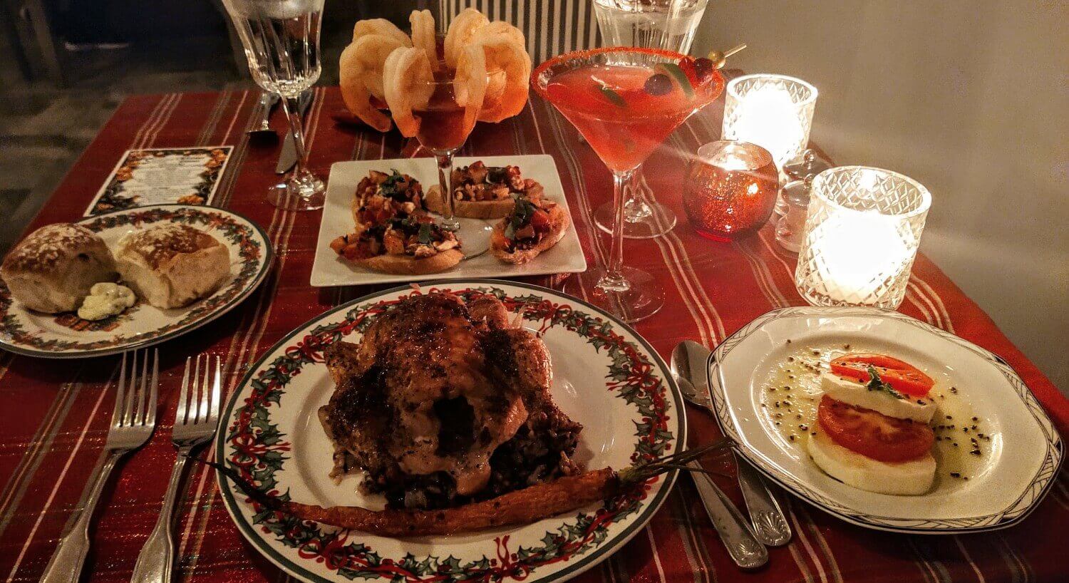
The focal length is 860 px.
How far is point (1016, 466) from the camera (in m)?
0.45
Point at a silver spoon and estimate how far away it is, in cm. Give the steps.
Position in the image: (748, 477)
Edges: (678, 345), (780, 544)
Apparent size = √((780 − 678)² + (544 − 345)²) = 224 px
Actual size ≈ 11.8 cm
Depth = focal length × actual size ÷ apparent size = 860 × 11.8 ÷ 224 = 45.3 cm
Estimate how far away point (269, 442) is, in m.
0.47
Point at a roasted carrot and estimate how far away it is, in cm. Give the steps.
Position in the image: (479, 512)
Edges: (201, 461), (727, 444)
Apparent size = √((727 − 201)² + (461 − 444)²) = 526 px
Actual size ≈ 26.1 cm
Depth = focal length × actual size ÷ apparent size = 860 × 26.1 ÷ 526 = 42.7 cm
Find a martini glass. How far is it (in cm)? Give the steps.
Position in the image: (623, 141)
Edges: (619, 317), (626, 47)
Apparent size = √((626 − 619)² + (317 − 47)²) = 270 px
Actual size ≈ 18.8 cm
Depth = focal length × actual size ÷ apparent size = 860 × 18.8 ÷ 270 = 59.9 cm
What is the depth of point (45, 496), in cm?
46.1
